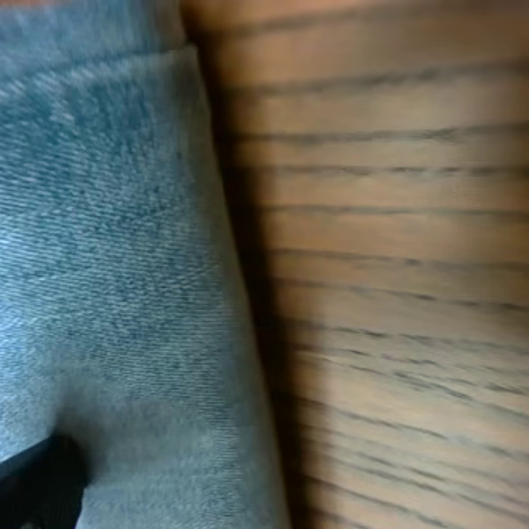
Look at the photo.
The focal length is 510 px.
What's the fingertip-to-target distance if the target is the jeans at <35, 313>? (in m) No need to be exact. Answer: Approximately 0.06 metres
